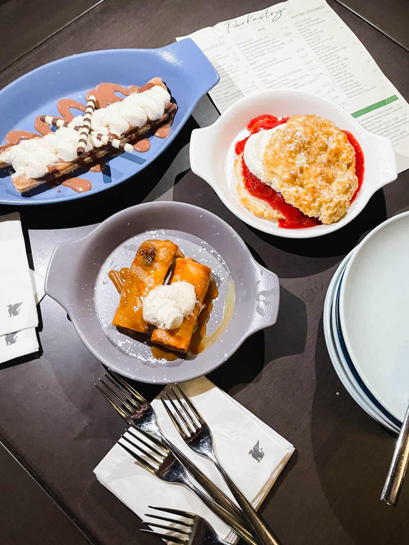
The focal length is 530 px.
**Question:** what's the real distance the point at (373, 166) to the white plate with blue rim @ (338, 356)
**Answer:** The real-world distance between the point at (373, 166) and the white plate with blue rim @ (338, 356) is approximately 189 millimeters.

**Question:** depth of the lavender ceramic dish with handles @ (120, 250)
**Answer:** Along the camera's viewing axis, the lavender ceramic dish with handles @ (120, 250) is 510 millimeters out.

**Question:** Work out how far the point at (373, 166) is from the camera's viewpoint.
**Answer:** The distance from the camera to the point at (373, 166) comes out to 511 millimeters.

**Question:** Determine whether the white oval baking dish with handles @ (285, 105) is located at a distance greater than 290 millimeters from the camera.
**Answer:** Yes.

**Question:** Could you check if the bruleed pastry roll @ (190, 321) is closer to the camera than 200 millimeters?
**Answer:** No.

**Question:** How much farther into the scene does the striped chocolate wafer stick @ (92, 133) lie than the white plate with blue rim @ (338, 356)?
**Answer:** The striped chocolate wafer stick @ (92, 133) is more remote from the camera than the white plate with blue rim @ (338, 356) by 75 millimeters.

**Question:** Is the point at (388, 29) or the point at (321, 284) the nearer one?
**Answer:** Checking the point at (388, 29) against the point at (321, 284), the one with less depth is the point at (321, 284).

